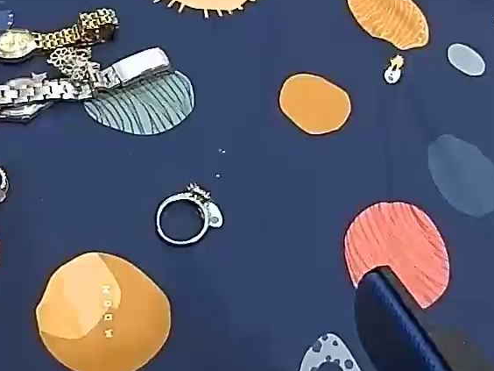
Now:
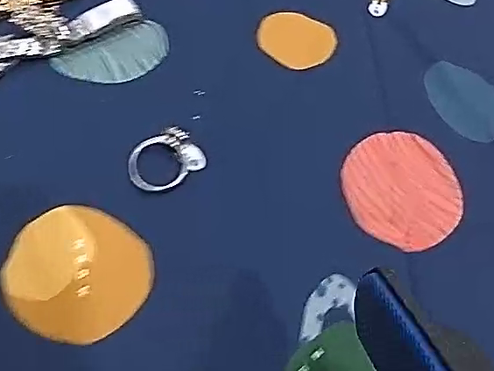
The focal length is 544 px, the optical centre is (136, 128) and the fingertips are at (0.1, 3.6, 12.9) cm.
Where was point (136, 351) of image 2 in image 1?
out of view
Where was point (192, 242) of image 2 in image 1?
[208, 294]
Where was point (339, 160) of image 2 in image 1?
[343, 226]
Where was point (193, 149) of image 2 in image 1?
[213, 207]
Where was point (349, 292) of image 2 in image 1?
[342, 346]
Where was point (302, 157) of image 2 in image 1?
[310, 222]
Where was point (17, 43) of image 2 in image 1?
[51, 85]
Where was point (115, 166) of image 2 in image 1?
[142, 218]
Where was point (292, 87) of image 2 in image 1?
[308, 151]
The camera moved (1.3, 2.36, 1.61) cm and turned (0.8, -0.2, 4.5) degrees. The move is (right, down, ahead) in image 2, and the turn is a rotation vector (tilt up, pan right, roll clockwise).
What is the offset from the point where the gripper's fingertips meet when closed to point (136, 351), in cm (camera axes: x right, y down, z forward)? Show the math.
In image 1: out of view, so can't triangulate
Depth by eye ≈ 14.7 cm
Right of the camera ≈ 0.0 cm
Down from the camera ≈ 6.4 cm
From the fingertips = (right, down, depth) − fingertips = (0.0, 6.4, 14.7) − (0.1, 3.6, 12.9) = (-0.1, 2.8, 1.8) cm
Between the fingers? no
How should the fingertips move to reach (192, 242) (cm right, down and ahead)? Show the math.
In image 1: (208, 294)
Lens distortion: too large to triangulate
Depth by eye ≈ 16.8 cm
Right of the camera = (x − centre x) × depth ÷ focal length = (192 − 136) × 16.8 ÷ 544 = 1.7 cm
Down from the camera = (y − centre y) × depth ÷ focal length = (242 − 128) × 16.8 ÷ 544 = 3.5 cm
From the fingertips = (right, down, depth) − fingertips = (1.7, 3.5, 16.8) − (0.1, 3.6, 12.9) = (1.6, -0.1, 3.9) cm
Between the fingers? no
